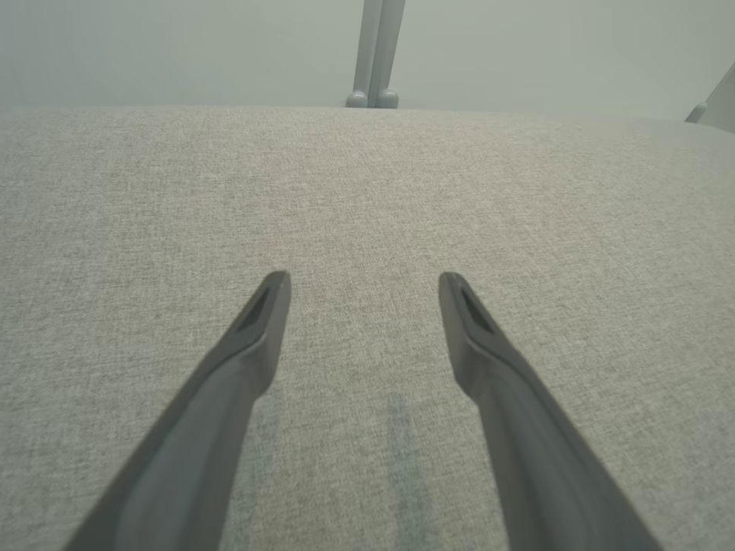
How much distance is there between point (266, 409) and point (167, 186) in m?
0.134

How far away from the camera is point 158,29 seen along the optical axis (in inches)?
18.57

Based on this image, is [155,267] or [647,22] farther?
[647,22]

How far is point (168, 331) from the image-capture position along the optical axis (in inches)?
5.56

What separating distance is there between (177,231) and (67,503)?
0.368ft

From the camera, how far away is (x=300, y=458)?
0.404 feet

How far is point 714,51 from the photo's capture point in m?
0.819

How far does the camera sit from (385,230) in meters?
0.199

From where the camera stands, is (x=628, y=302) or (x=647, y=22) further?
(x=647, y=22)

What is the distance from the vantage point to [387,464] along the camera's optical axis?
0.418 ft

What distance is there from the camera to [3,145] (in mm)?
196

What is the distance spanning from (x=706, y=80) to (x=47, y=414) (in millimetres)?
1316

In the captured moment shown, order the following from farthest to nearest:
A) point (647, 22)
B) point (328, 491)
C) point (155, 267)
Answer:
point (647, 22) → point (155, 267) → point (328, 491)

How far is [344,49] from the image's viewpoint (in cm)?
59.5

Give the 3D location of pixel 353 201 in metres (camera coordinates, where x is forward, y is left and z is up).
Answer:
(0.210, 0.008, 0.041)

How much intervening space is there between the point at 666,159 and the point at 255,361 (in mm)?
385

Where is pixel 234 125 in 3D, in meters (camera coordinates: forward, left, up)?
(0.242, 0.088, 0.100)

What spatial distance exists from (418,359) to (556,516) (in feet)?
0.316

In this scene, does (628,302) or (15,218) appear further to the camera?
(628,302)

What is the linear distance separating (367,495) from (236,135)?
21.4 centimetres

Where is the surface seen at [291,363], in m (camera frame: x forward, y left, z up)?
(0.143, 0.029, -0.034)

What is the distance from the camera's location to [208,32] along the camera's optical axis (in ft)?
1.634

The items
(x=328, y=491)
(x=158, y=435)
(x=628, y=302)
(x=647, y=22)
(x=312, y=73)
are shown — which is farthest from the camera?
(x=647, y=22)
